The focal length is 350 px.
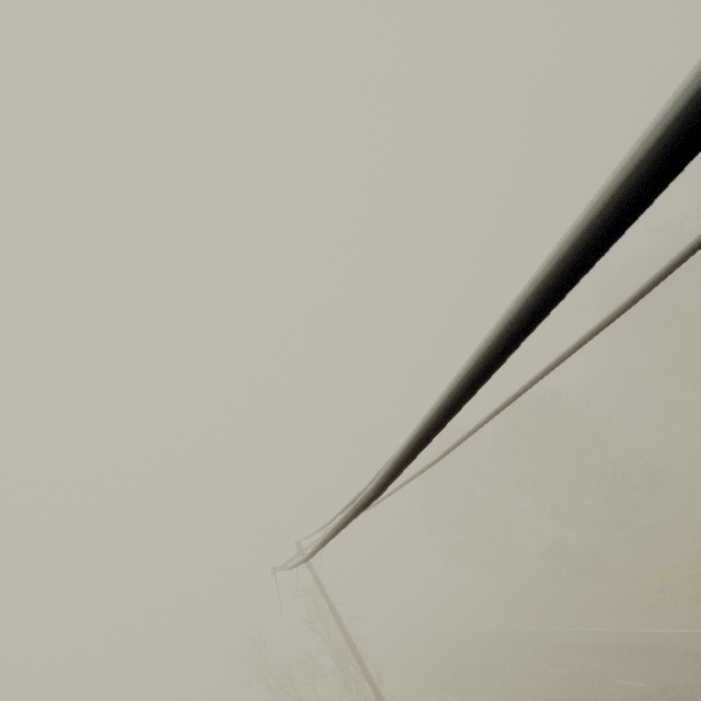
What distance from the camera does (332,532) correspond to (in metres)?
2.92

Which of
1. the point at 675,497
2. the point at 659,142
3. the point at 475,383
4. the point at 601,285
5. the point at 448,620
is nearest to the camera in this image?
the point at 659,142

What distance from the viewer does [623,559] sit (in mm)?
26594

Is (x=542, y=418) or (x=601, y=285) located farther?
(x=601, y=285)

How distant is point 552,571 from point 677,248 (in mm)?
29430

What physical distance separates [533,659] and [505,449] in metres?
16.8

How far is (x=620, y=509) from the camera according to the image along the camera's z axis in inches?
1097

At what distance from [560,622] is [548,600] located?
14.4 feet

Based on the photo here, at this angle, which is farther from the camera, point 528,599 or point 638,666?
point 528,599

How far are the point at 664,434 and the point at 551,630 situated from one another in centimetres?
2728

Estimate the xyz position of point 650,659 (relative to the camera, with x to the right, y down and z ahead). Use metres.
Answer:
(13.56, 14.01, 15.87)

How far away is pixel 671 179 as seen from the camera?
487 millimetres

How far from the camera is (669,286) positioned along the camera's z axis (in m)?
34.2

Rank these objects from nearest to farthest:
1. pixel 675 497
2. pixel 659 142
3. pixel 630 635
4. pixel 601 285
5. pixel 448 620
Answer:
pixel 659 142 < pixel 630 635 < pixel 675 497 < pixel 601 285 < pixel 448 620

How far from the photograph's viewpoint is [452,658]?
29.4 meters

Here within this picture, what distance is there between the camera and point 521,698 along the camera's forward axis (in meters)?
19.2

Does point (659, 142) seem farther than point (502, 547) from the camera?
No
